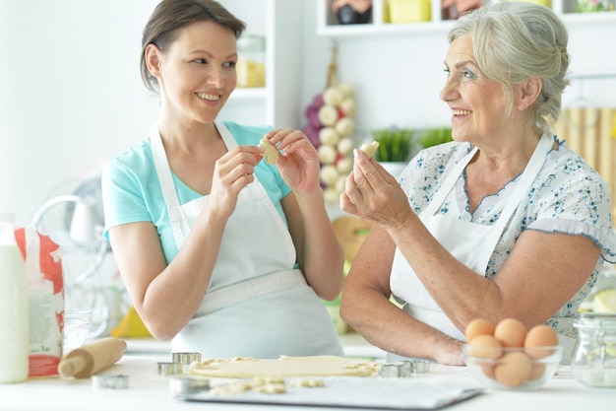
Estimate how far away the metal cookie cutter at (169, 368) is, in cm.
210.8
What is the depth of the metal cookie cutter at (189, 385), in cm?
193.2
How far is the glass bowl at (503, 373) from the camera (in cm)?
193.5
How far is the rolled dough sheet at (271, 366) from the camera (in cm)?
210.7
